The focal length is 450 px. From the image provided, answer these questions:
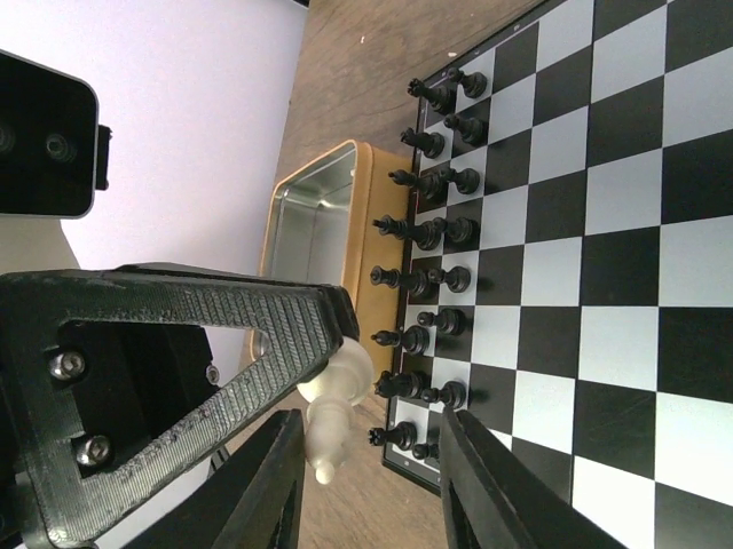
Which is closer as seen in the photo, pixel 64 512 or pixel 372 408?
pixel 64 512

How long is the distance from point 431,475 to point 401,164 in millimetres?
211

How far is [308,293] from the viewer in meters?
0.099

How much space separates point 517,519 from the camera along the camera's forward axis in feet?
0.175

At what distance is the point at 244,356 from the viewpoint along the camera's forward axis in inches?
26.96

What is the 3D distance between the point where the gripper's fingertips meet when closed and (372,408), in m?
0.264

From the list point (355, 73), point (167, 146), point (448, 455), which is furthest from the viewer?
point (167, 146)

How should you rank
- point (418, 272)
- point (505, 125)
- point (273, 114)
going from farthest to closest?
point (273, 114) → point (418, 272) → point (505, 125)

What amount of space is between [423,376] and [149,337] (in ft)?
0.600

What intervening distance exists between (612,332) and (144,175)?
63.8cm

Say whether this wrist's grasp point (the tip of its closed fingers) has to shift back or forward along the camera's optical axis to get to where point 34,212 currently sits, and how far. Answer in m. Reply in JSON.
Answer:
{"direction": "forward", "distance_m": 0.033}

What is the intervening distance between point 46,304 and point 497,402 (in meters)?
0.197

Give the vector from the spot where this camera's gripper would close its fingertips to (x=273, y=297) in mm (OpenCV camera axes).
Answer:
(-22, -29, 4)

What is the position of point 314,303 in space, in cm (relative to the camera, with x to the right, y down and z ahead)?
(-1.1, 0.6, 9.8)

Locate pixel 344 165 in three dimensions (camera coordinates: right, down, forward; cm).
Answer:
(-1.7, -9.5, 38.8)

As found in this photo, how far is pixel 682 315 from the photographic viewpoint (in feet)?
0.526

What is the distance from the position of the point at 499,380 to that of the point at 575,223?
0.280 ft

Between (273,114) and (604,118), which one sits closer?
(604,118)

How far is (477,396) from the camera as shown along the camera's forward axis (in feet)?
0.784

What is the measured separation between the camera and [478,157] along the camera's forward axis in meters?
0.268

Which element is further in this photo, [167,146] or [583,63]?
[167,146]

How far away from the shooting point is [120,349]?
0.116 metres

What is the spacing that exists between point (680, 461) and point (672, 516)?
19 millimetres

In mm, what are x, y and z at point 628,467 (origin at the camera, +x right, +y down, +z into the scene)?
(100, 73, 168)

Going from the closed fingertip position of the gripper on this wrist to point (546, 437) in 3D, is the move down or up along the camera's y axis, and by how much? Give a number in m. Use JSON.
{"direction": "down", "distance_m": 0.039}

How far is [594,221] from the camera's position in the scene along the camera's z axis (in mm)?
196

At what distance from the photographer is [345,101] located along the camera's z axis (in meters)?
0.491
